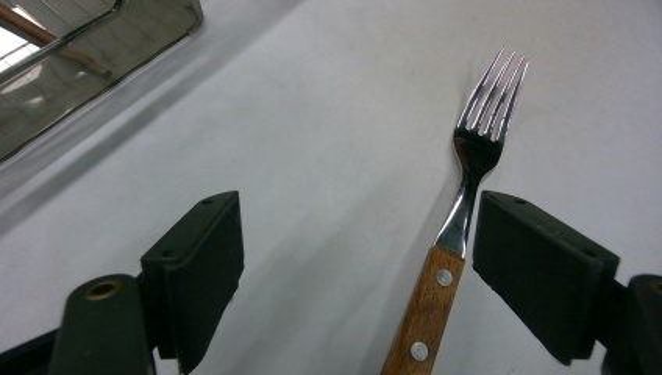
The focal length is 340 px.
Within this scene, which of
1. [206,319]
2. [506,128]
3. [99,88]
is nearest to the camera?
[206,319]

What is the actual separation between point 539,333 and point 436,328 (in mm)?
46

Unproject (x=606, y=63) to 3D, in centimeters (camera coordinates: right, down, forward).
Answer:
(15.7, -7.1, 19.2)

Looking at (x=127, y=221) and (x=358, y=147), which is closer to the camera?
(x=127, y=221)

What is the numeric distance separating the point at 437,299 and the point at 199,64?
148 mm

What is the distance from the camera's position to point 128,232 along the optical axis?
0.130 metres

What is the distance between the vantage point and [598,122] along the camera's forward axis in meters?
0.175

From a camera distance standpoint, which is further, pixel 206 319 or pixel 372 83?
pixel 372 83

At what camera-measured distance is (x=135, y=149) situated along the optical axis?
142mm

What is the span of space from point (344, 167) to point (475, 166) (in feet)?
0.198

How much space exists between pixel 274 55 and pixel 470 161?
108 millimetres

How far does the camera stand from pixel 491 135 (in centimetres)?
16.4

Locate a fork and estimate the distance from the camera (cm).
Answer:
(459, 227), 14.0 cm

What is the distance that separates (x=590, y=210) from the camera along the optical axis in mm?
155

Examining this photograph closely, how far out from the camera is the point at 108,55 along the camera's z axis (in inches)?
5.43

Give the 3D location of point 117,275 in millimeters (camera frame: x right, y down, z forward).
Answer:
(-42, 17, 66)

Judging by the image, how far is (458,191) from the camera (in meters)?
0.151

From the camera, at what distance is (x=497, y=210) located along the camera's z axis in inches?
3.41
